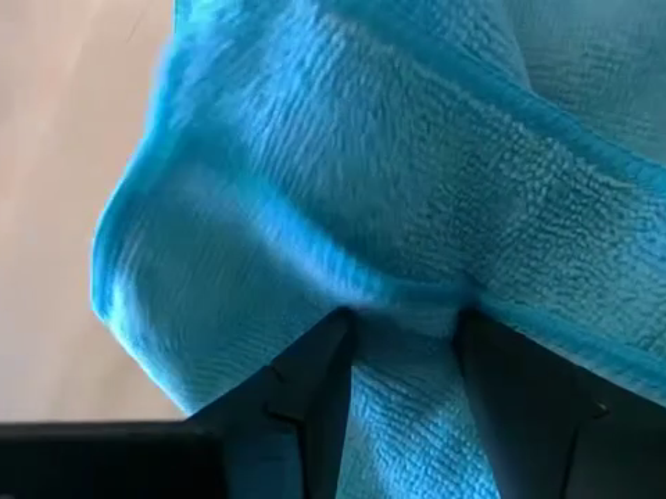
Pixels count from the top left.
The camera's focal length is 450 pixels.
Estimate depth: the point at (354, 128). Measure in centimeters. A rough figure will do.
Roughly 10 centimeters.
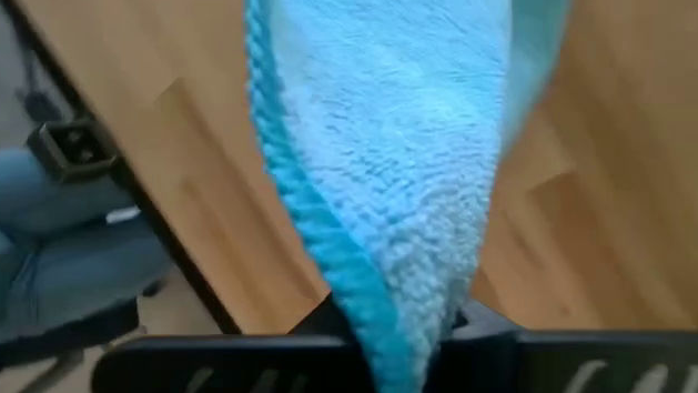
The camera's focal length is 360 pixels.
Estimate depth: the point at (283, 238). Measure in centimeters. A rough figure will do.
Roughly 31 centimeters.
